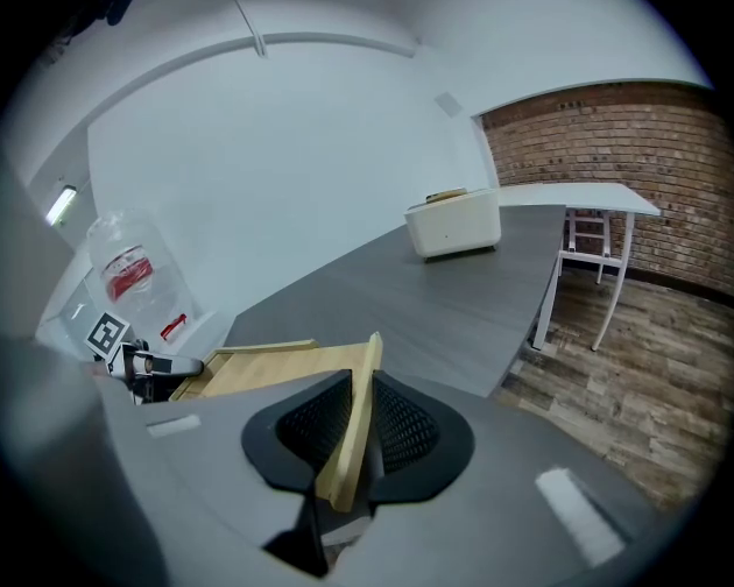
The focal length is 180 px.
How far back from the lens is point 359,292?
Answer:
About 0.420 m.
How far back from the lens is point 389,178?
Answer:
About 0.889 m.
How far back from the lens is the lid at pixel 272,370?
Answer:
About 0.147 m.
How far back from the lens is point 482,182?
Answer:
About 1.171 m.
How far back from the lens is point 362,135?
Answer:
About 0.755 m.
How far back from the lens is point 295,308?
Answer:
About 0.489 m.
